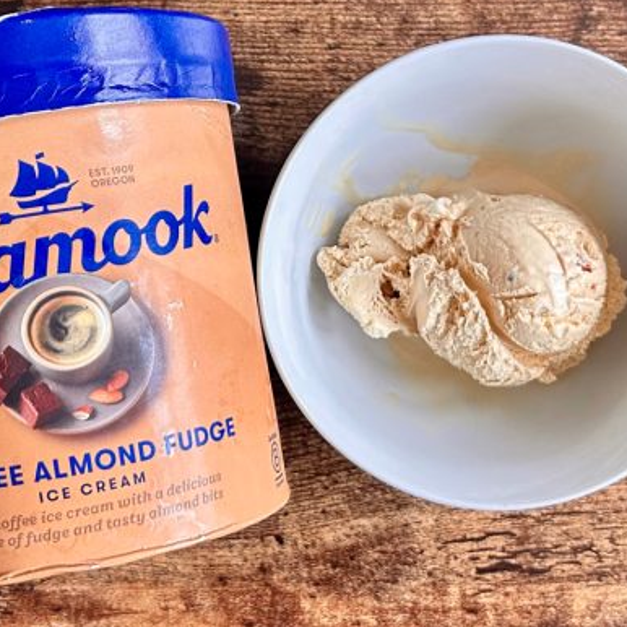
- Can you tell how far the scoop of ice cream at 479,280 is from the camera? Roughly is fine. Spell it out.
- Forty-eight centimetres.
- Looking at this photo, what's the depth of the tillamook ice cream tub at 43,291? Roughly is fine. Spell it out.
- Forty-two centimetres.
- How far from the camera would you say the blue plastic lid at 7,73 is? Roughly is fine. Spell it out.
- Forty-one centimetres.
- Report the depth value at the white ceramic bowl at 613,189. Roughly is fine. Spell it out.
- Fifty-one centimetres.
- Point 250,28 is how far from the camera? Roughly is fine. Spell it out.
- Fifty-two centimetres.
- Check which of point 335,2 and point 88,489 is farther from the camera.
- Point 335,2.
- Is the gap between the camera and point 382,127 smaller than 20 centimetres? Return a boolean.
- False
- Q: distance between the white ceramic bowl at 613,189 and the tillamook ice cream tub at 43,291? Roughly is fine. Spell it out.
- Twenty-one centimetres.
